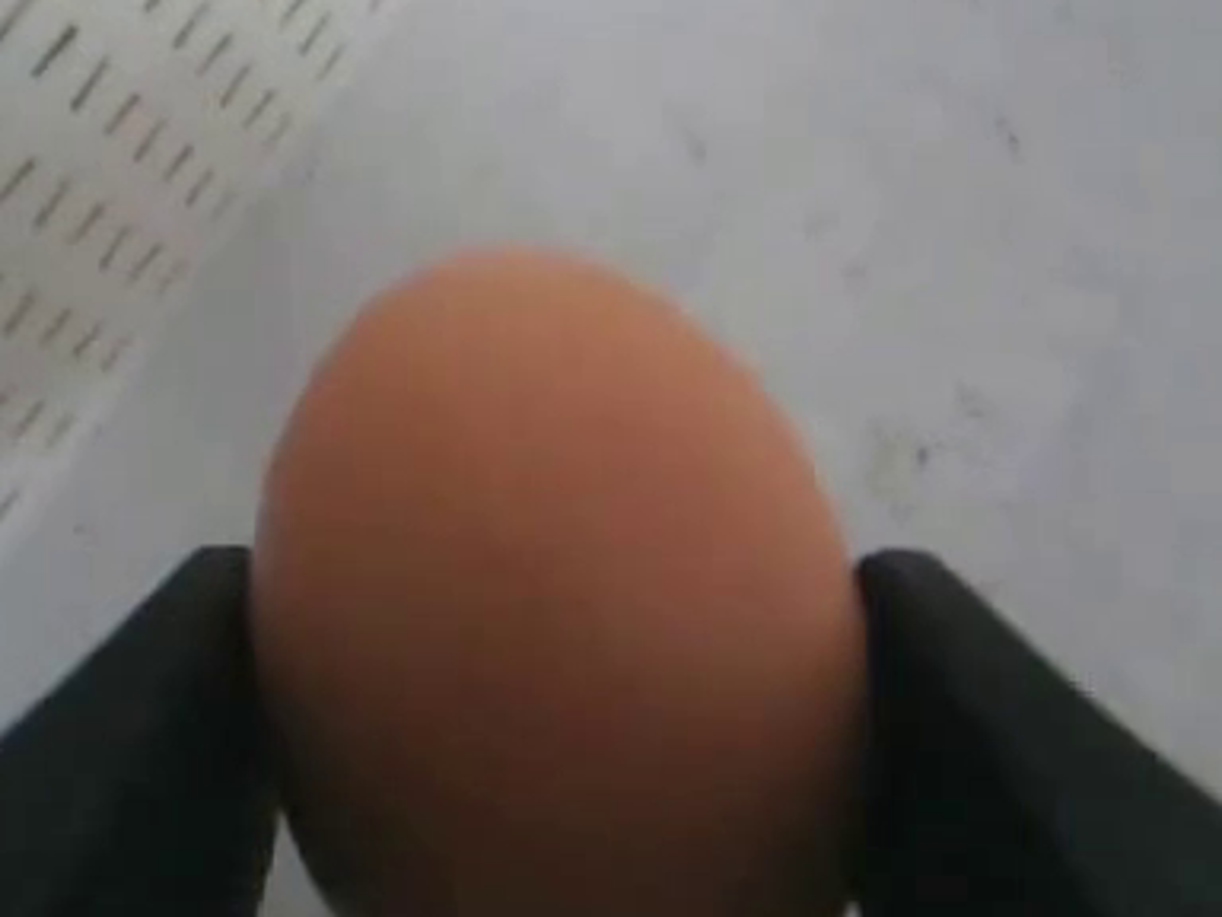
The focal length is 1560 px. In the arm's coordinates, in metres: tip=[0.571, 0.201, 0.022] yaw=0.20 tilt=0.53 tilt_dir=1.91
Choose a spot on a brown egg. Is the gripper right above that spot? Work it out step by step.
Brown egg: at (552, 577)
Going straight down, the gripper lands at: (574, 667)
Error right in the picture ~ 0.000 m
Error up in the picture ~ 0.008 m
Picture right, in the arm's axes = (cos(yaw), sin(yaw)) = (cos(0.20), sin(0.20)) = (0.980, 0.199)
Picture up, in the arm's axes = (-sin(yaw), cos(yaw)) = (-0.199, 0.980)
Move = error right * picture right + error up * picture up = 0.000 * (0.980, 0.199) + 0.008 * (-0.199, 0.980) = (-0.002, 0.008) m
Goal = tip + move = (0.571, 0.201) + (-0.002, 0.008) = (0.569, 0.209) m
Length of the move = sqrt((-0.002)**2 + 0.008**2) = 0.008 m
Lined up (within 0.02 m)? 0.008 < 0.02, so yes
